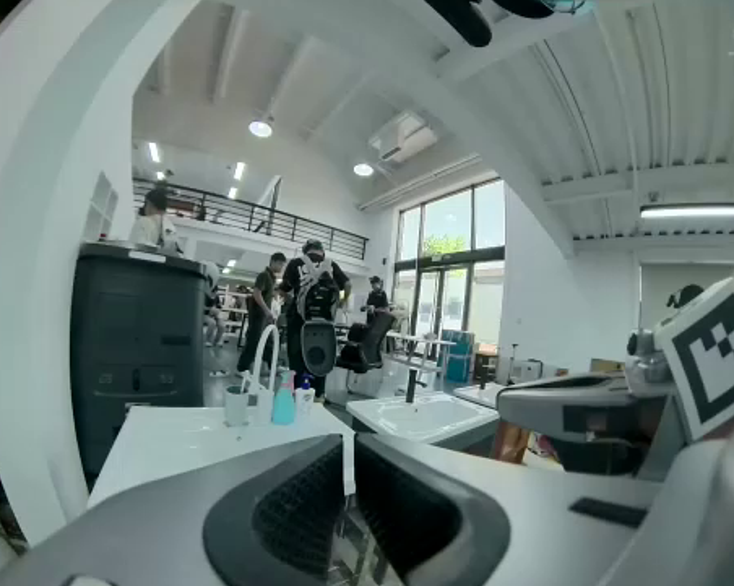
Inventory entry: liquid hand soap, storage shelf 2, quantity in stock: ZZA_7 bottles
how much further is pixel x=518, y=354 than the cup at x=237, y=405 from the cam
Pixel x=518, y=354 is 3.29 meters farther back.
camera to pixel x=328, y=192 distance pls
6.58 meters.
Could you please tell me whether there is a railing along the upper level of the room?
Yes, a dark railing runs along the upper level.
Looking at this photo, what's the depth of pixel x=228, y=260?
About 5.53 meters.
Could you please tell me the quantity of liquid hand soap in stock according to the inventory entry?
ZZA_7 bottles
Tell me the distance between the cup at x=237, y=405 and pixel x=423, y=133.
I'd say 5.92 meters.
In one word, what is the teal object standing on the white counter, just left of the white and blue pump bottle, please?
Bottle
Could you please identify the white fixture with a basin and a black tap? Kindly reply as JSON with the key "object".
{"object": "sink"}
